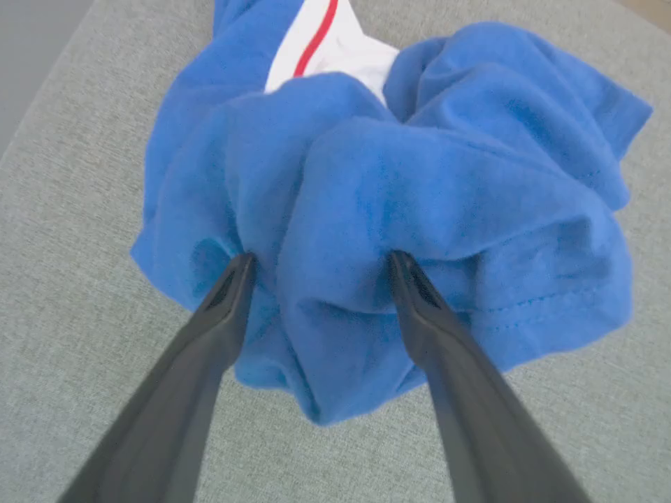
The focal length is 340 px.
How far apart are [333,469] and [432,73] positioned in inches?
6.99

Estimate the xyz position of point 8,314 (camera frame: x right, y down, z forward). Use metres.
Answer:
(-0.156, 0.030, 0.148)

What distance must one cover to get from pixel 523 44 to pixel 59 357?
24.6 centimetres

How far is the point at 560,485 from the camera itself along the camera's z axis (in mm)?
50

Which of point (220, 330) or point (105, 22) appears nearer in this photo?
point (220, 330)

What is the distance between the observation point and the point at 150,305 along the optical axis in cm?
15.1

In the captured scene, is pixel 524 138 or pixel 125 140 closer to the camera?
pixel 524 138

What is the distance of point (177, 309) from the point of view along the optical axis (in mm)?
152

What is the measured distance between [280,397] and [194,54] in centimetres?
17.2

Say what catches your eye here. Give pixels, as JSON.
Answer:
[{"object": "crumpled garment", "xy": [443, 175]}]

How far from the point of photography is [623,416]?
0.177 m

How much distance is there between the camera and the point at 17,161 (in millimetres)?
154

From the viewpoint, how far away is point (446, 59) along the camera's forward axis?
13.8cm

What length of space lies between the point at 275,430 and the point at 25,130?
19.4 cm

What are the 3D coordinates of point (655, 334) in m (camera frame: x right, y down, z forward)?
(0.165, 0.043, 0.181)

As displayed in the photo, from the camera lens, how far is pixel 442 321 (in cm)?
8.1

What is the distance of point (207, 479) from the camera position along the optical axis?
150 millimetres

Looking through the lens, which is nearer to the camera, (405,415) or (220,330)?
(220,330)
